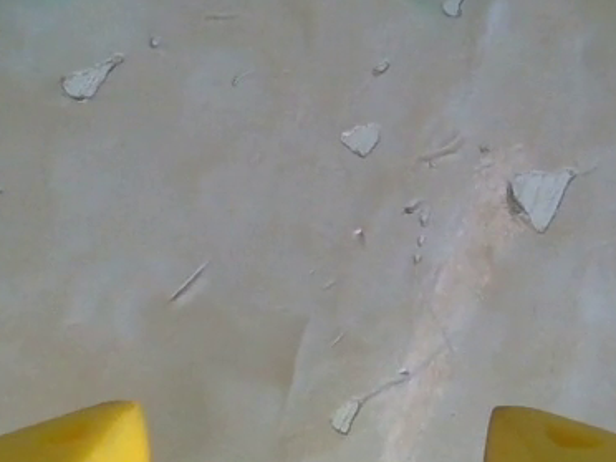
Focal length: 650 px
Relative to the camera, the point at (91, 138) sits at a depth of 120 millimeters.
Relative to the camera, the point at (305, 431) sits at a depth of 127 millimeters.
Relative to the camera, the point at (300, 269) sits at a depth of 128 millimeters.
